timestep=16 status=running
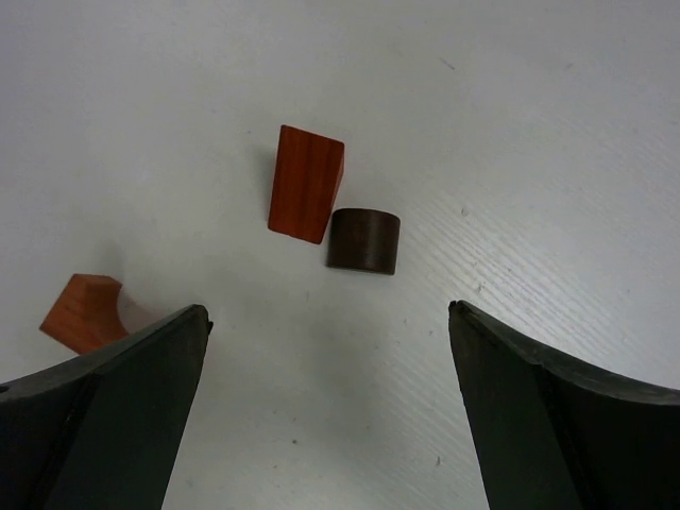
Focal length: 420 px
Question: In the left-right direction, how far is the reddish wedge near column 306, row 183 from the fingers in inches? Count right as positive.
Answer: -0.4

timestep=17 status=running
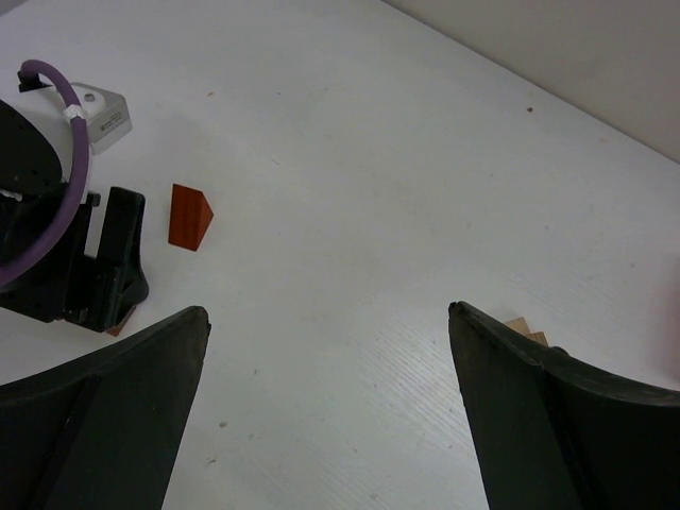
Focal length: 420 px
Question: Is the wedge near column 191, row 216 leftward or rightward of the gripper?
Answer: left

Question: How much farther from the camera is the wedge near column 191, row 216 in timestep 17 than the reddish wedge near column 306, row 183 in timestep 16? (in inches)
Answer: 7.1

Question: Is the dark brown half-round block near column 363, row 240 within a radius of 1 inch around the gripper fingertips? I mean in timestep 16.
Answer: No.

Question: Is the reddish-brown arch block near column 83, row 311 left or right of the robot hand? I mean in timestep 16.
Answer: left

